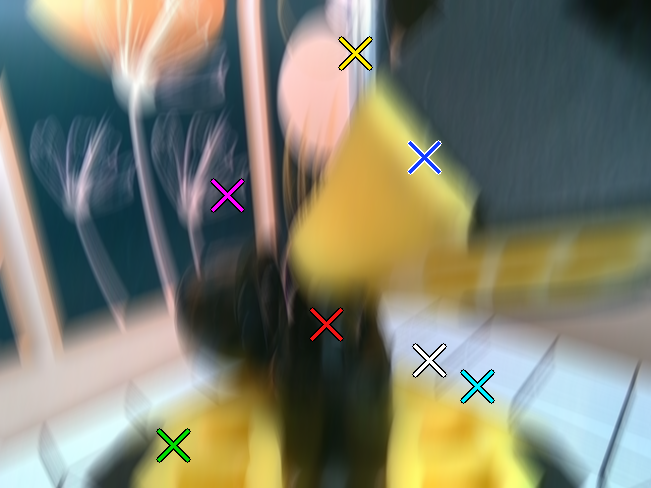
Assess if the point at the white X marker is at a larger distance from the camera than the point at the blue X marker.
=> Yep
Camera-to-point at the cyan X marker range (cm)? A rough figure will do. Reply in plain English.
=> About 54 cm.
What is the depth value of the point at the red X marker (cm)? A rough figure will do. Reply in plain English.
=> 6 cm, roughly.
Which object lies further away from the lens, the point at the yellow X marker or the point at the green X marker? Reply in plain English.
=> The point at the yellow X marker is farther.
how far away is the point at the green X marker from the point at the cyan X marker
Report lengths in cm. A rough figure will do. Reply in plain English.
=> Around 56 cm, point to point.
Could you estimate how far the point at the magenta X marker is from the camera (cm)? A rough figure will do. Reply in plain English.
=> Somewhere near 63 cm.
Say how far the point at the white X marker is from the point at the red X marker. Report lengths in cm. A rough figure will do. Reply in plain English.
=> Estimated: 58 cm.
